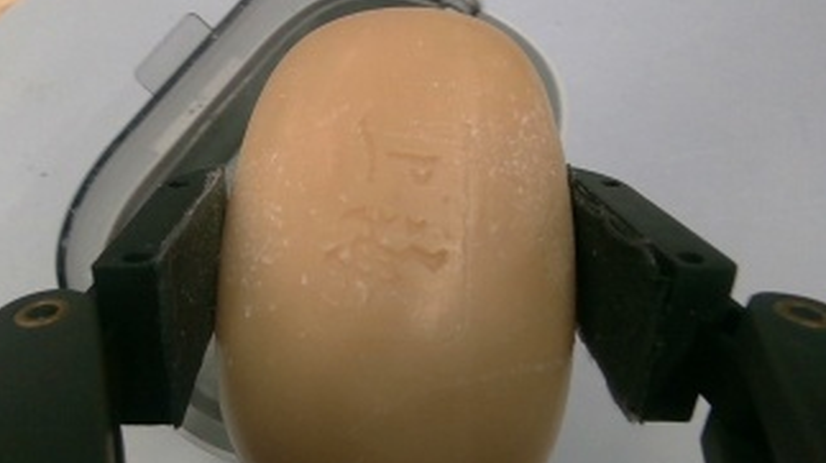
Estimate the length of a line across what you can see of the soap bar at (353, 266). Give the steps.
Real span ~ 5.6 cm
Opposite edges: (221, 266), (571, 266)
Apparent span = 571 - 221 = 350 px
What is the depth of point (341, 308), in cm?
7.7
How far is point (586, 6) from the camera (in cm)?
20.0
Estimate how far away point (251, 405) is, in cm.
8.2
